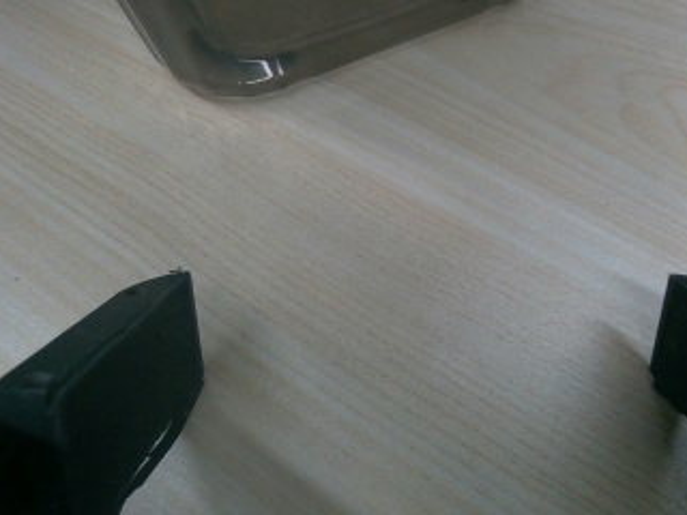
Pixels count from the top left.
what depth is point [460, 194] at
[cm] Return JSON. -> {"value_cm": 11.4}
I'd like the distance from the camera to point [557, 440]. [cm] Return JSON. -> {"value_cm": 8.7}
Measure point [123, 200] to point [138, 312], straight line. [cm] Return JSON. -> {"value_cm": 6.3}
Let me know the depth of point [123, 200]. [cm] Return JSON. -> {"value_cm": 12.1}
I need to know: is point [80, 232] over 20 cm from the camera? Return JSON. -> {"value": false}
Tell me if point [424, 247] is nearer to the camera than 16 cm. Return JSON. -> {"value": true}
